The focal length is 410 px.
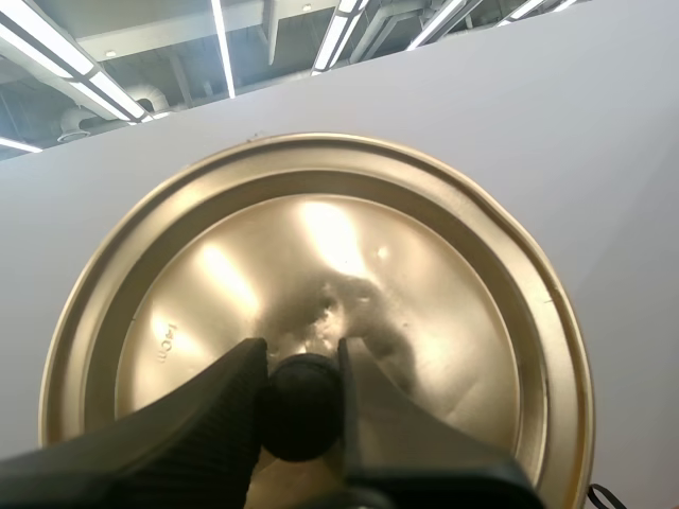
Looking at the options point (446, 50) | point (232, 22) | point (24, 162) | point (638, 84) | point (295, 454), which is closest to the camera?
point (295, 454)

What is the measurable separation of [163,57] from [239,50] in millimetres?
474

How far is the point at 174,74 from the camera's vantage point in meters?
2.626

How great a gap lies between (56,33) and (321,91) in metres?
1.811

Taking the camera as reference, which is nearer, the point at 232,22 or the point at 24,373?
the point at 24,373

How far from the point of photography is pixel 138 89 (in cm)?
260.3

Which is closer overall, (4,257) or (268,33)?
(4,257)

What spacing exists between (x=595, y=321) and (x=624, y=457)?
0.234 m

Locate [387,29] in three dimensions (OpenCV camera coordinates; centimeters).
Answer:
(27.0, -149.6, 273.0)

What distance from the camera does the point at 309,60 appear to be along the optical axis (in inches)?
111.24

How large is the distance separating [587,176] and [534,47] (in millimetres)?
189

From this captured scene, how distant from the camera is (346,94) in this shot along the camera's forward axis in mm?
489

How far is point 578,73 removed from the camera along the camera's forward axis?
55.2 centimetres

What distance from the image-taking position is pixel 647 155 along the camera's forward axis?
1.920ft

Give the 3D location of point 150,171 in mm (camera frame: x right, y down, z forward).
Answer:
(-217, -91, 452)

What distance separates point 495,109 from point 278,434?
0.525 meters

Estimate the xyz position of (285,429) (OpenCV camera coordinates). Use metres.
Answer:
(-0.017, 0.048, 0.112)

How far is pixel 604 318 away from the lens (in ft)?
1.960

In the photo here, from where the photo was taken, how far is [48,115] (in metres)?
2.425

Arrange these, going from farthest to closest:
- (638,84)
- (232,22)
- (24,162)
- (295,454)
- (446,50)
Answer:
(232,22)
(638,84)
(446,50)
(24,162)
(295,454)

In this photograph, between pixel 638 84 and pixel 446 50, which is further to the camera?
pixel 638 84

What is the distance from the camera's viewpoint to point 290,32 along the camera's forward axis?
275.2cm

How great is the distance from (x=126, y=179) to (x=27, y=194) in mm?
100
